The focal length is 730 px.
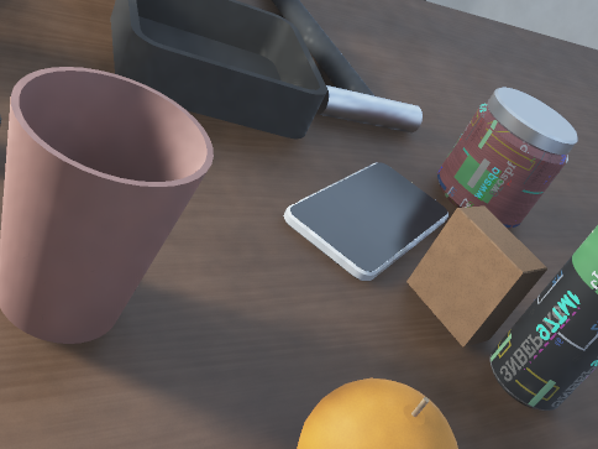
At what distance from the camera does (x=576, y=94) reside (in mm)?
1127

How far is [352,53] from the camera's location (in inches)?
32.65

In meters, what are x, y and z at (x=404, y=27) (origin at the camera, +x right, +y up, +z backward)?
(0.144, 0.268, -1.004)

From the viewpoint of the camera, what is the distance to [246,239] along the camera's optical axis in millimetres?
465

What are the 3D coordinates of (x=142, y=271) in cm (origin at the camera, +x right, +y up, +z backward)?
(-7.1, -2.1, -33.0)

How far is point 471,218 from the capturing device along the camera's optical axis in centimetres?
46.4

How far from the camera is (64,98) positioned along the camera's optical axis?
0.328 meters

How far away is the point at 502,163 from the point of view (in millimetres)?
594

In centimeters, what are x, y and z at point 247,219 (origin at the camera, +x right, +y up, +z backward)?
(-3.4, 0.3, -48.3)

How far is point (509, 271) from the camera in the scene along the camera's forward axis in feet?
1.453

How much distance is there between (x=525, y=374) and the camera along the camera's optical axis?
17.31 inches

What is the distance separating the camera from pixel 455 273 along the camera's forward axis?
47.3 centimetres
